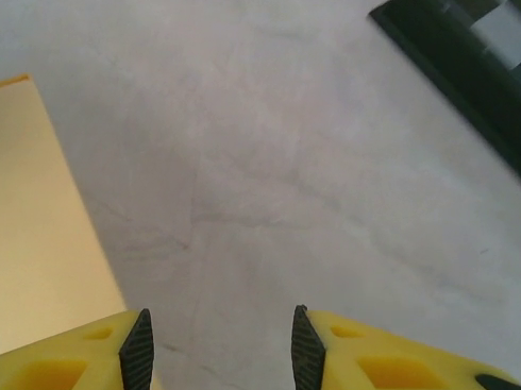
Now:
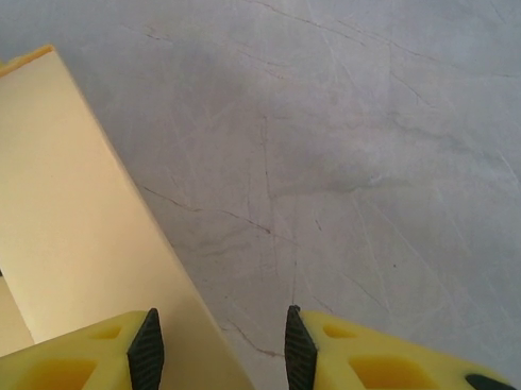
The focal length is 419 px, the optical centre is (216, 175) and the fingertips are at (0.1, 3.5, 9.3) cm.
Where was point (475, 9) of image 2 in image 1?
[364, 109]
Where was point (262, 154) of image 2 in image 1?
[191, 184]
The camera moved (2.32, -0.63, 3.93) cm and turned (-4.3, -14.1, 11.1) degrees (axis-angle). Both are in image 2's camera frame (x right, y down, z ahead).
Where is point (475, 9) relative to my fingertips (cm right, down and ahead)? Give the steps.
Same point in image 1: (364, 109)
Lens distortion: small, but the point shifts too little to triangulate reliably
Depth by eye ≈ 21.4 cm
Right of the camera ≈ 13.4 cm
Down from the camera ≈ -8.6 cm
Offset = (right, down, depth) − fingertips = (13.4, -8.6, 21.4) − (0.1, 3.5, 9.3) = (13.3, -12.1, 12.1) cm
Is that point where the fingertips would close? no
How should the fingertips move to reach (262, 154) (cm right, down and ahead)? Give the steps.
Same point in image 1: (191, 184)
Lens distortion: small
Corrected for the turn = (191, 184) rotated by (4.3, 14.1, -11.1) degrees = (294, 147)
Disparity in x = 294 − 262 = 32 px
Pixels from centre = 294 − 216 = 78 px
Depth = (focal length × move right − pixels from centre × move ahead) ÷ disparity = (419 × 2.32 − 78 × 3.93) ÷ 32 = (972.08 − 306.54) ÷ 32 = 665.54 ÷ 32 = 20.8 cm
Right of the camera = (x − centre x) × depth ÷ focal length = (262 − 216) × 20.8 ÷ 419 = 2.3 cm
Down from the camera = (y − centre y) × depth ÷ focal length = (154 − 175) × 20.8 ÷ 419 = -1.0 cm
Offset = (right, down, depth) − fingertips = (2.3, -1.0, 20.8) − (0.1, 3.5, 9.3) = (2.2, -4.5, 11.5) cm
Is that point where the fingertips would close? no
